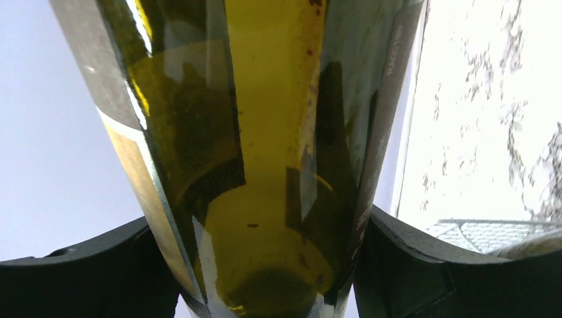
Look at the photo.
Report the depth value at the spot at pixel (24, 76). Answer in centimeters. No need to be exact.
49 centimetres

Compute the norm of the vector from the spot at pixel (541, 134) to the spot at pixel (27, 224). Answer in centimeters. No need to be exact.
81 centimetres

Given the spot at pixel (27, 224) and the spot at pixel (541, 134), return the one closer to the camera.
The spot at pixel (541, 134)

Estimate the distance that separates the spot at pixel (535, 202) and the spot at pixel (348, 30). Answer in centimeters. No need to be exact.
37 centimetres

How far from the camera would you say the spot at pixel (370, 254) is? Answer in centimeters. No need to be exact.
10 centimetres

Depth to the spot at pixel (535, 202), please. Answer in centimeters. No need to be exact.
30 centimetres

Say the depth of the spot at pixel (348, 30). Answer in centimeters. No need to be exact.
5 centimetres

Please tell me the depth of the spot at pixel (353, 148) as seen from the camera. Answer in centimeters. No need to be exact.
6 centimetres

